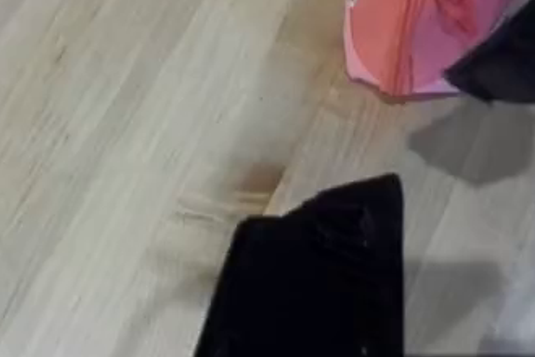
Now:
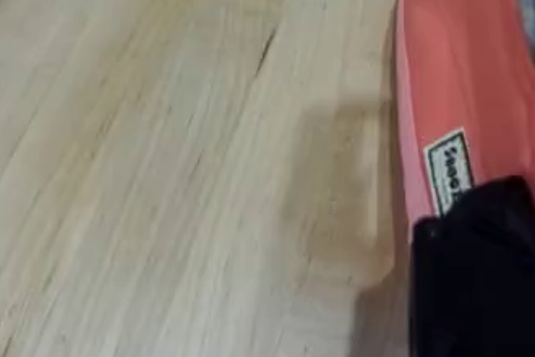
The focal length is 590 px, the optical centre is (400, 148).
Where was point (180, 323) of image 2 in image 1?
[178, 62]
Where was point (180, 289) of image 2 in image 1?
[182, 39]
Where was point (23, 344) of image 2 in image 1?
[72, 52]
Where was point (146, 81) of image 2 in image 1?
out of view
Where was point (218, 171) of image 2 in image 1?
out of view
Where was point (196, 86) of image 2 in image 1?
out of view
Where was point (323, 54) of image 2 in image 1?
out of view
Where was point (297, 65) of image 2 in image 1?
out of view
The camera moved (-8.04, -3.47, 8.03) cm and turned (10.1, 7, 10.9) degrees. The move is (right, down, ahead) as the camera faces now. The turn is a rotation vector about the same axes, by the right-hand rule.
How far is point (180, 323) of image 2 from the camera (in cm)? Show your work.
In image 1: (178, 62)
Lens distortion: small
Without the rotation = (178, 62) rotated by (-10.1, -7, -10.9) degrees = (90, 217)
Shift in y = 217 − 323 = -106 px
Pixels from centre = 217 − 148 = 69 px
Depth = (focal length × move down − pixels from centre × move ahead) / shift = (590 × (-3.47) − 69 × 8.03) / (-106) = (-2047.3 − 554.07) / (-106) = -2601.37 / (-106) = 24.5 cm
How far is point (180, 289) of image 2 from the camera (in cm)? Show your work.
In image 1: (182, 39)
Lens distortion: small
Without the rotation = (182, 39) rotated by (-10.1, -7, -10.9) degrees = (91, 193)
Shift in y = 193 − 289 = -96 px
Pixels from centre = 193 − 148 = 45 px
Depth = (focal length × move down − pixels from centre × move ahead) / shift = (590 × (-3.47) − 45 × 8.03) / (-96) = (-2047.3 − 361.35) / (-96) = -2408.65 / (-96) = 25.1 cm
